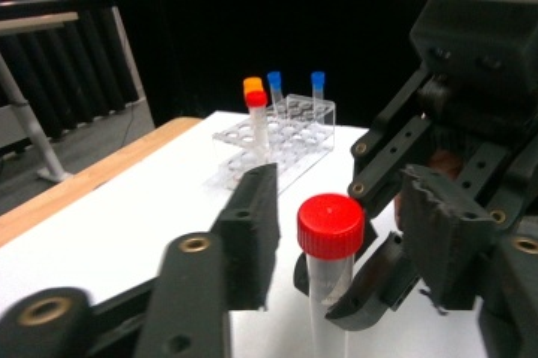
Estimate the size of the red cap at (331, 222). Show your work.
Real size ≈ 2.2 cm
Edges: (331, 194), (331, 258)
Size in the image = 258 - 194 = 64 px
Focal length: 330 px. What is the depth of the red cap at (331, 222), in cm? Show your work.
Depth = focal length · real size / size in the image = 330 · 2.2 / 64 = 11.3 cm
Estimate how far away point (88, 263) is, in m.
0.311
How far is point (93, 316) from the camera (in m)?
0.059
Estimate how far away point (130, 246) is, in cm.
32.9
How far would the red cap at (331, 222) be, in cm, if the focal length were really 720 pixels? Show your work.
Depth = focal length · real size / size in the image = 720 · 2.2 / 64 = 24.8 cm
